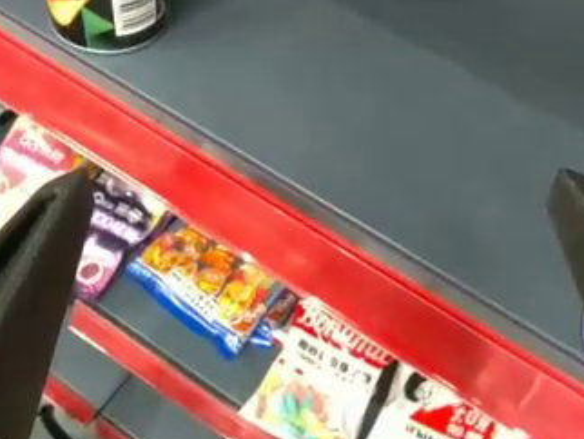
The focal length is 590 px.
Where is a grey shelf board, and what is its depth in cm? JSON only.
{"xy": [405, 68], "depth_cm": 34.7}
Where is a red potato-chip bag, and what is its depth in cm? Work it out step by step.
Position in the image: (307, 403)
Edges: (276, 361), (365, 410)
Size in the image = sqrt((365 - 276)^2 + (410 - 361)^2) = 102 px
True size ≈ 10.8 cm
Depth = focal length * true size / size in the image = 590 * 10.8 / 102 = 62.5 cm
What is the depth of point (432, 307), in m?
0.263
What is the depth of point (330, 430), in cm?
62.6
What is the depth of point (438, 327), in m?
0.264
